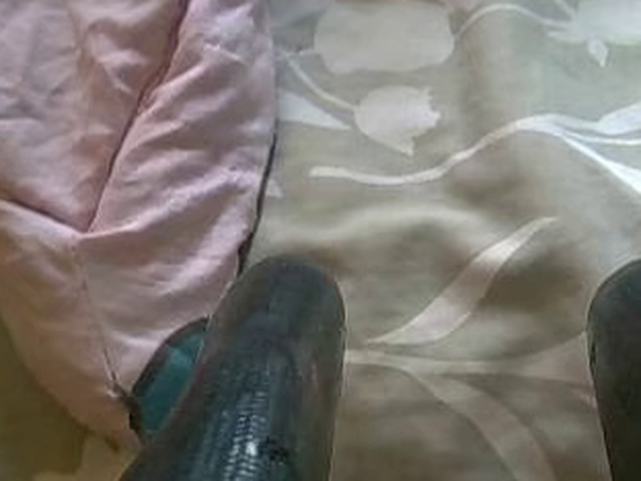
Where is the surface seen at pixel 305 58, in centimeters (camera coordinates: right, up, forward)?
(-0.5, 6.9, 31.9)

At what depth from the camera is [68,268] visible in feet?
0.833

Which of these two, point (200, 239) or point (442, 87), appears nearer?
point (200, 239)

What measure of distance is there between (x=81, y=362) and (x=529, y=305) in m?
0.137

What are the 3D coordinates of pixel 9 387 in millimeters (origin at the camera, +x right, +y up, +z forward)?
(-102, -49, 283)

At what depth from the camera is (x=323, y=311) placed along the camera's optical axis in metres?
0.096

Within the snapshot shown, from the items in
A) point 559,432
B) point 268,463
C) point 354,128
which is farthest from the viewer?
point 354,128

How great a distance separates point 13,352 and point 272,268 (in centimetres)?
21.0

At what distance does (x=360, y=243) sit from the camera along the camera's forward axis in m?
0.272

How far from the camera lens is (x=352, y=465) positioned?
259 mm

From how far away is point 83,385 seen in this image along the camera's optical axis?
256 millimetres

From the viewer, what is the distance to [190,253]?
0.857ft

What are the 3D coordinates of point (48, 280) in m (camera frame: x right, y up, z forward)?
(-0.081, -0.012, 0.255)

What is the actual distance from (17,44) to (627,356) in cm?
23.8

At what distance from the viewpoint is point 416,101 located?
0.980ft

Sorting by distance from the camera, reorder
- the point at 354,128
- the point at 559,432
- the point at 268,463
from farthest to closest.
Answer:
the point at 354,128 > the point at 559,432 > the point at 268,463

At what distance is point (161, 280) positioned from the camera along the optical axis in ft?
0.842

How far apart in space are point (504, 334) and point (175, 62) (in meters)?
0.135

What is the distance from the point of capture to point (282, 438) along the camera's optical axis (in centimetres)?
6.7

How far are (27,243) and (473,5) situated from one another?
0.182 m

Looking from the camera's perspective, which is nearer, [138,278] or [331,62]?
[138,278]

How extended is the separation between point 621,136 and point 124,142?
16.4cm

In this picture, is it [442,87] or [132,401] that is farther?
[442,87]
